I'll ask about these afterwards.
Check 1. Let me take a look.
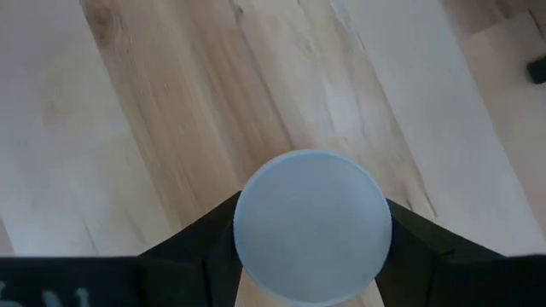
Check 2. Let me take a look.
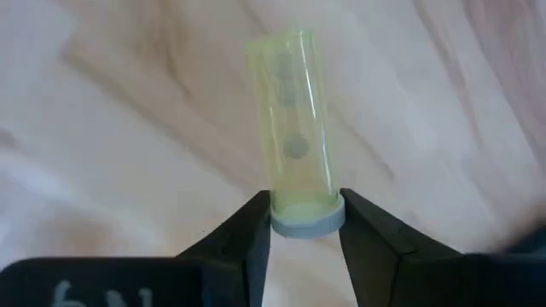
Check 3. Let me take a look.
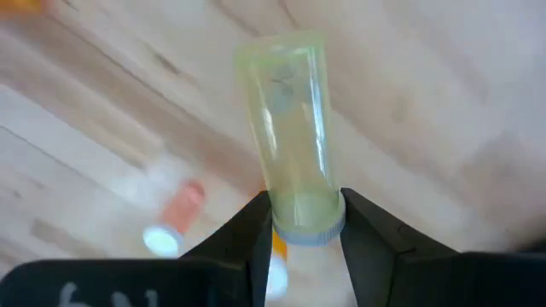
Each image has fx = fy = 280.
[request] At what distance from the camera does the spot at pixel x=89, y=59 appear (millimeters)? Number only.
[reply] 197
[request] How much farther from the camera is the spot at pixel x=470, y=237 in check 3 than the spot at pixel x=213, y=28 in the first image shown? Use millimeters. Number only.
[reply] 102
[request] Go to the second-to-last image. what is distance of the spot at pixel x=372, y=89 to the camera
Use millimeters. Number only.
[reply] 149
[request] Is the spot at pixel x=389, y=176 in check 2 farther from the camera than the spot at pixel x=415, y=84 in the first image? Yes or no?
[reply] Yes
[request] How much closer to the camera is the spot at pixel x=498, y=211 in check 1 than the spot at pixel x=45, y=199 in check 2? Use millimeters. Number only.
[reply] 21
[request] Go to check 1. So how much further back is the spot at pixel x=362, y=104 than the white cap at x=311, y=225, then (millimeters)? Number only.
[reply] 59
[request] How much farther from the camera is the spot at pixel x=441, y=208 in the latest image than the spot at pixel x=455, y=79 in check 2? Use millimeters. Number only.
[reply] 73
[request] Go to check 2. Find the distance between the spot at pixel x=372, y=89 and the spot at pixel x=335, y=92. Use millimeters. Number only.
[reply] 21
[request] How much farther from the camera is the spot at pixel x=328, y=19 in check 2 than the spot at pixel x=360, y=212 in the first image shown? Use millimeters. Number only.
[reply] 54
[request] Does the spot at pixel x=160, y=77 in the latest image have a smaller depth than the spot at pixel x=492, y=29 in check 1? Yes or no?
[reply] No
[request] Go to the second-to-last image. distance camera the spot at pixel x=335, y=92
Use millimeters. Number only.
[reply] 146
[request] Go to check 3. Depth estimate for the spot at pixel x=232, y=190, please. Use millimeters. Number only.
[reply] 243
